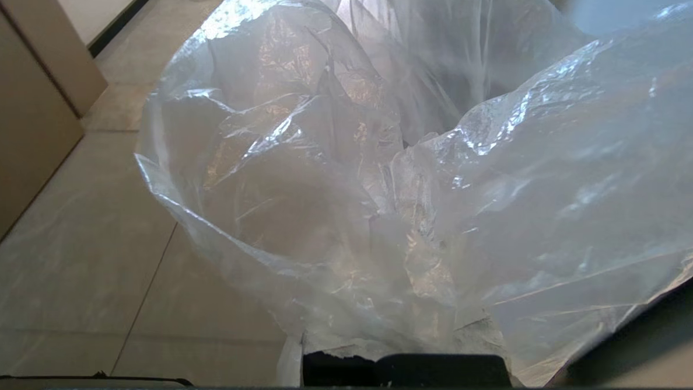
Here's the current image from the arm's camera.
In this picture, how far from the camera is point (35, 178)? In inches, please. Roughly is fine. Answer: 38 in
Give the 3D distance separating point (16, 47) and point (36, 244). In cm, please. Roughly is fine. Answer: 48 cm
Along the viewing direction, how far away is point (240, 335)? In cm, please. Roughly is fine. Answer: 71 cm
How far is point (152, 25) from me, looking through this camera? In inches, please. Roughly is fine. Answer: 63 in
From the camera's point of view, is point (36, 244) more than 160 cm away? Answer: no
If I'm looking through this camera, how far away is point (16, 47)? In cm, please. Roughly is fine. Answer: 92 cm
